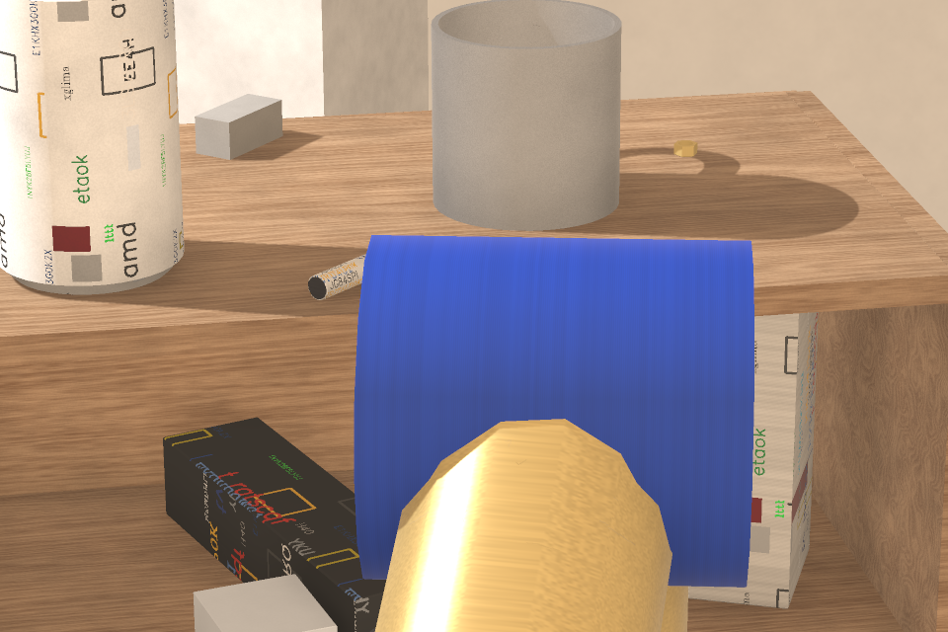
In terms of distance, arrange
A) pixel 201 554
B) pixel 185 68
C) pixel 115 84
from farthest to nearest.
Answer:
pixel 185 68 > pixel 201 554 > pixel 115 84

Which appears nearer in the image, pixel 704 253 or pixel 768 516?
pixel 704 253

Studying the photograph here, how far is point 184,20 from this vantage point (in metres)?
3.110

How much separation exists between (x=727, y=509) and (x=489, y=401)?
72 millimetres

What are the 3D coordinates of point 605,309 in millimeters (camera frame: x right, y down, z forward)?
(37, -2, 836)

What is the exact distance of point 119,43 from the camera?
3.894 feet

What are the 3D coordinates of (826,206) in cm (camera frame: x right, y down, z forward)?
(15.4, -4.8, 132.3)

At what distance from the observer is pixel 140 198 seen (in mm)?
1214

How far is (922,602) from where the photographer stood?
1.316m

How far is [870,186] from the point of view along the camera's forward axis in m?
1.350

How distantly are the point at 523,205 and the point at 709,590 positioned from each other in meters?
0.209

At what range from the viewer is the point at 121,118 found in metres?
1.197

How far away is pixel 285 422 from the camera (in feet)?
4.926

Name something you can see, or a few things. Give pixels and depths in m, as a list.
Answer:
- nut (685,148): 1.389 m
- box (271,514): 1.367 m

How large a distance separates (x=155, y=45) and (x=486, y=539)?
45.0 centimetres

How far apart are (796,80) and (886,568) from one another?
3.078 meters

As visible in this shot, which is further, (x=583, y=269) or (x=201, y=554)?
(x=201, y=554)

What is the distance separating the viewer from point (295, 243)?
1282 mm
